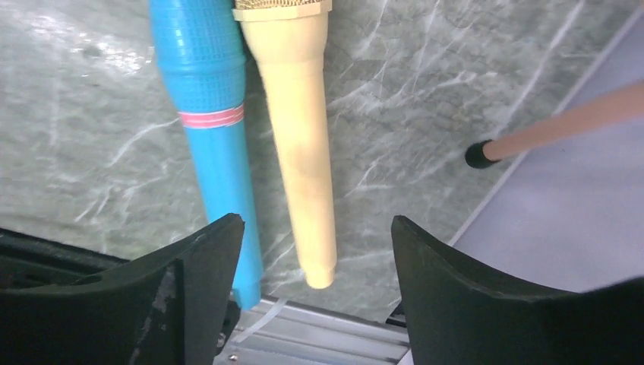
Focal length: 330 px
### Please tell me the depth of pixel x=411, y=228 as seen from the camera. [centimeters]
12.1 cm.

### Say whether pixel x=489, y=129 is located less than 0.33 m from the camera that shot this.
Yes.

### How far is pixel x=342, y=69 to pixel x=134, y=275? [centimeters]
17.3 cm.

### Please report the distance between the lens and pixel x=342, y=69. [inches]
8.3 in.

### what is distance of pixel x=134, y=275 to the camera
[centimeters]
7.8 cm.

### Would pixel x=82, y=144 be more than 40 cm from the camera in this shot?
No.

